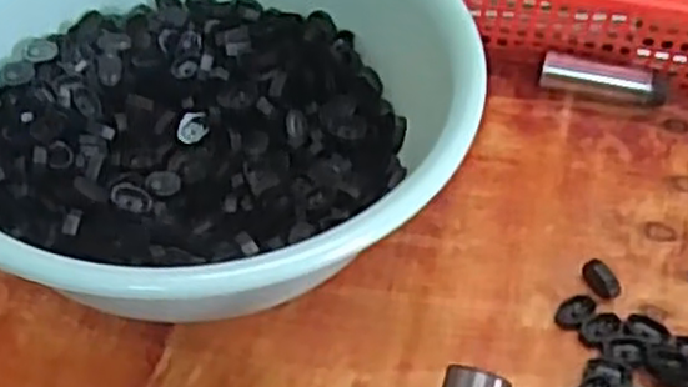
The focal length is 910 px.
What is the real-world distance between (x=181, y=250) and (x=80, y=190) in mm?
73

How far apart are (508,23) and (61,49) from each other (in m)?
0.28

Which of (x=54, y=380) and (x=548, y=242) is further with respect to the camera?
(x=548, y=242)

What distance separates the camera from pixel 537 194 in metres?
0.54

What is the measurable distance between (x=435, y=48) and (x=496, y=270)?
0.12 m

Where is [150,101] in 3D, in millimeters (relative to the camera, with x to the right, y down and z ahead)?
(-117, -55, 538)

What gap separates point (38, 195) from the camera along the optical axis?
477 mm

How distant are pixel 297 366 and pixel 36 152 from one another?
0.593 ft

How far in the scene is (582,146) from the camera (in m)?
0.57

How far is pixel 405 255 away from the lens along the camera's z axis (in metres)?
0.51

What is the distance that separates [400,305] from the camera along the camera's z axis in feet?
1.59

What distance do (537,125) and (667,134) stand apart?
75 millimetres

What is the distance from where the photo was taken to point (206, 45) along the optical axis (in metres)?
0.55

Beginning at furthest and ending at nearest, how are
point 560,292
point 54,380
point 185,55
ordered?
1. point 185,55
2. point 560,292
3. point 54,380

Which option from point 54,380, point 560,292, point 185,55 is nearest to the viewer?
point 54,380

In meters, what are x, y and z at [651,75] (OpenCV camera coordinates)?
(0.186, -0.072, 0.585)

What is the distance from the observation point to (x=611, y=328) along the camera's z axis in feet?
1.57

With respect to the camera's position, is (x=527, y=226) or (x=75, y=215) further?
(x=527, y=226)

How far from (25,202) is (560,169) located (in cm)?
30.9

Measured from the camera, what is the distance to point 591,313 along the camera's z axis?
1.582 feet

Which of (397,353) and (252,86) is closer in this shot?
(397,353)

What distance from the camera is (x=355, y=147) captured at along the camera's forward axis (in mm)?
529

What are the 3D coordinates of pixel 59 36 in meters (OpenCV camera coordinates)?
(-0.179, -0.099, 0.553)
